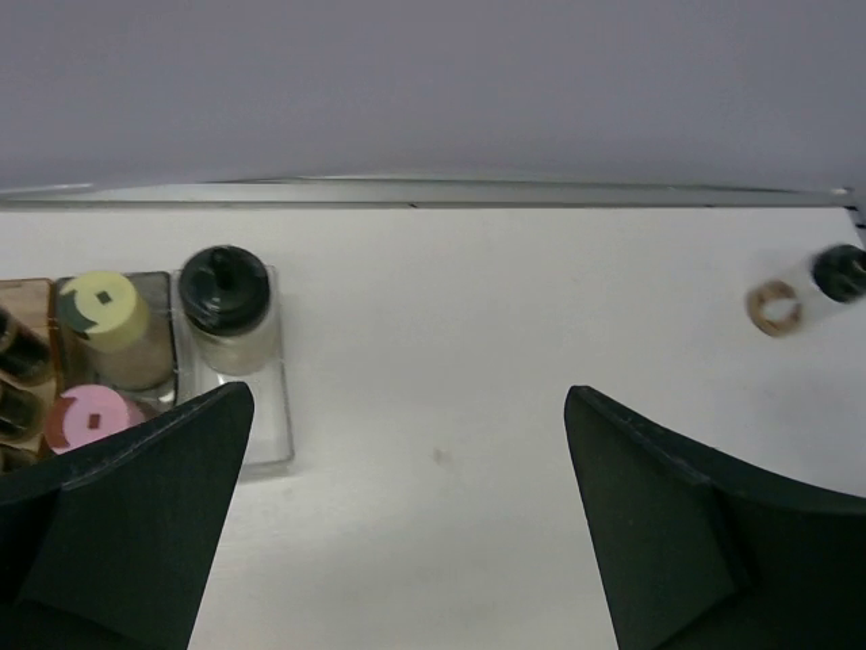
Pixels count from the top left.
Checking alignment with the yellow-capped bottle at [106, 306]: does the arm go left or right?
left
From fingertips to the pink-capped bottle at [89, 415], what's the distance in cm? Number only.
26.6
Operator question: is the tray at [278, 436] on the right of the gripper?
No
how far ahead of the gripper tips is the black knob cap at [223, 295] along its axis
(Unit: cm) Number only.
16.7
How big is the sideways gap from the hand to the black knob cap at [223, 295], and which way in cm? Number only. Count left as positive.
13.5
